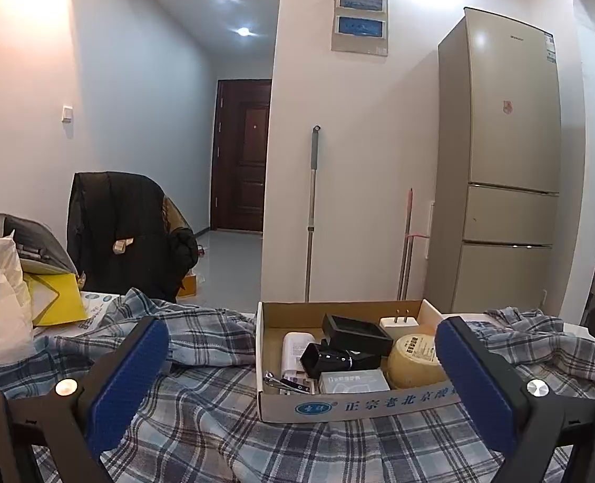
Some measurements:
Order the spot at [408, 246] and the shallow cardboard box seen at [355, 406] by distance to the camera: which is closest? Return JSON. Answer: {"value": "shallow cardboard box seen at [355, 406]"}
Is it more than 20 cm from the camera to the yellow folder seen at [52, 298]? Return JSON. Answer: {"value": true}
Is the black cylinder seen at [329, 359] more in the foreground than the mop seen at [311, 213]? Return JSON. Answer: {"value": true}
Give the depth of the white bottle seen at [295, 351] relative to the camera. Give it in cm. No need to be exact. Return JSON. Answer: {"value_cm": 35}
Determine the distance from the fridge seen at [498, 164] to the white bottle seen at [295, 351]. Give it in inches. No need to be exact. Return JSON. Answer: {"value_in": 49}
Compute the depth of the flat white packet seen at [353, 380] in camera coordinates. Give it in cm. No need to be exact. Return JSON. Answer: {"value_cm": 29}
